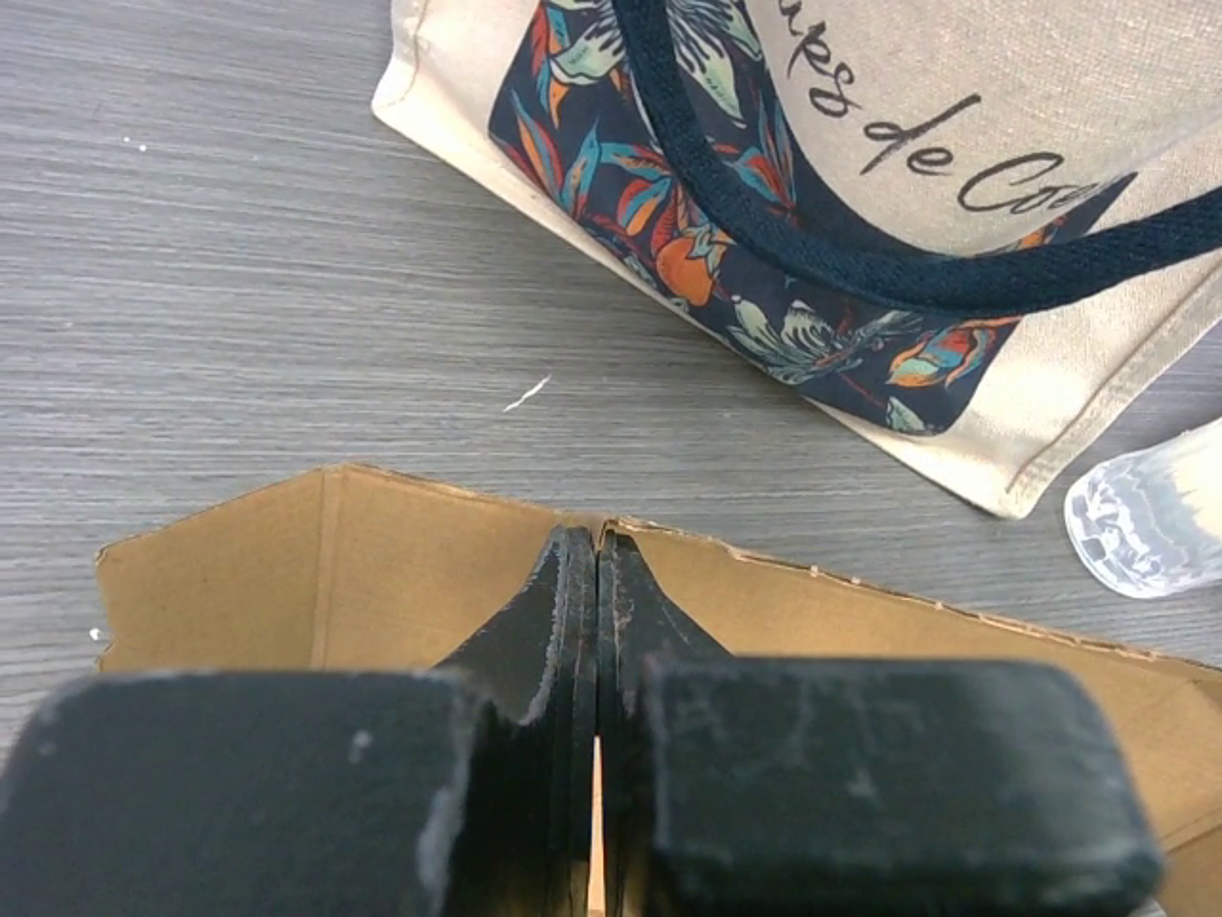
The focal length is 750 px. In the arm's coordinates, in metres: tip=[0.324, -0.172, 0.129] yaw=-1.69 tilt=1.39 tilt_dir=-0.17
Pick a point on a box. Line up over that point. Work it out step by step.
Box: at (346, 564)
Where the gripper would land: (499, 677)
Offset right in the image ≈ -0.048 m
Offset up in the image ≈ 0.009 m
Image right, in the arm's axes = (cos(yaw), sin(yaw)) = (cos(-1.69), sin(-1.69)) = (-0.119, -0.993)
Image up, in the arm's axes = (-sin(yaw), cos(yaw)) = (0.993, -0.119)
Move = offset right * image right + offset up * image up = -0.048 * (-0.119, -0.993) + 0.009 * (0.993, -0.119) = (0.015, 0.047) m
Target = tip + move = (0.324, -0.172) + (0.015, 0.047) = (0.339, -0.125) m
Distance to move = sqrt(0.015^2 + 0.047^2) = 0.049 m
Lined up already (within 0.02 m)? 0.049 >= 0.02, so no
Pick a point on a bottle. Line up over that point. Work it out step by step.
Bottle: at (1142, 514)
Where the gripper would land: (499, 677)
Offset right in the image ≈ 0.262 m
Offset up in the image ≈ 0.075 m
Image right, in the arm's axes = (cos(yaw), sin(yaw)) = (cos(-1.69), sin(-1.69)) = (-0.119, -0.993)
Image up, in the arm's axes = (-sin(yaw), cos(yaw)) = (0.993, -0.119)
Move = offset right * image right + offset up * image up = 0.262 * (-0.119, -0.993) + 0.075 * (0.993, -0.119) = (0.043, -0.269) m
Target = tip + move = (0.324, -0.172) + (0.043, -0.269) = (0.367, -0.441) m
Distance to move = sqrt(0.043^2 + (-0.269)^2) = 0.272 m
Lined up already (within 0.02 m)? 0.272 >= 0.02, so no
